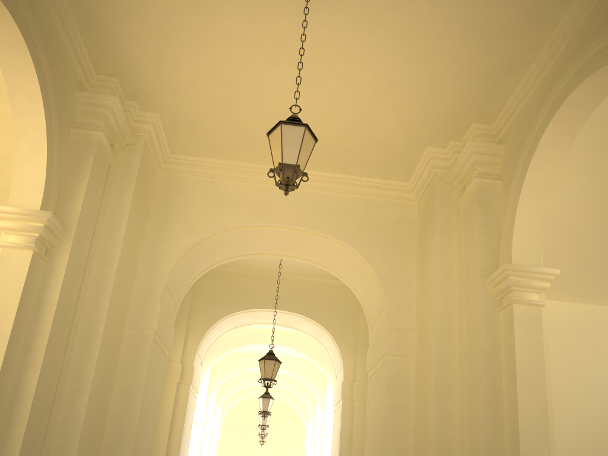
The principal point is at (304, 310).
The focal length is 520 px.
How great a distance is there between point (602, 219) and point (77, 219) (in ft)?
29.5

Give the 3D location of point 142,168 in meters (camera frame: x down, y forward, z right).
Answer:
(-2.16, 7.90, -2.45)

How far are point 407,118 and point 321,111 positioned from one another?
1231 millimetres

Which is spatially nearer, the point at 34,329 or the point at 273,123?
the point at 34,329

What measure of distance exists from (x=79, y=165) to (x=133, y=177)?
3.21ft

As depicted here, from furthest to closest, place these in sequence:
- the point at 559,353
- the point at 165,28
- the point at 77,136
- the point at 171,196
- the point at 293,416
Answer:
the point at 293,416, the point at 559,353, the point at 171,196, the point at 77,136, the point at 165,28

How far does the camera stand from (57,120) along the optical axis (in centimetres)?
624

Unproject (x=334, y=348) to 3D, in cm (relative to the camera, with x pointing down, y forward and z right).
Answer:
(94, 1317, 77)

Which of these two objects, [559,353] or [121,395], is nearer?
[121,395]

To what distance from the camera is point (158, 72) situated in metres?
6.97

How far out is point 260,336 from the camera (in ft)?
59.4

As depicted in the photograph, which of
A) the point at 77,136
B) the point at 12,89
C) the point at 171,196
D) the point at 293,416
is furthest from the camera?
the point at 293,416

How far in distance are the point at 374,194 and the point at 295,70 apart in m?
2.81

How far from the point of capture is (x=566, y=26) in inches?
224

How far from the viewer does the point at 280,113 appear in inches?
296

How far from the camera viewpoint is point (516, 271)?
20.5 ft

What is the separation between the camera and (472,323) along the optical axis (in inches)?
267

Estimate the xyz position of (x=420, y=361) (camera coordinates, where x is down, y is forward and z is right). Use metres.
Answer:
(0.76, 7.83, 1.75)

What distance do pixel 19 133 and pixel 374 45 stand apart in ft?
14.1

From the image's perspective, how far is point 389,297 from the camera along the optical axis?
8440 mm

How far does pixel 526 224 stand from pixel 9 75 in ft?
20.2

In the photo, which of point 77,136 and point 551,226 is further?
point 551,226

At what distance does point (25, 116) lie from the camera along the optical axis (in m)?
5.91
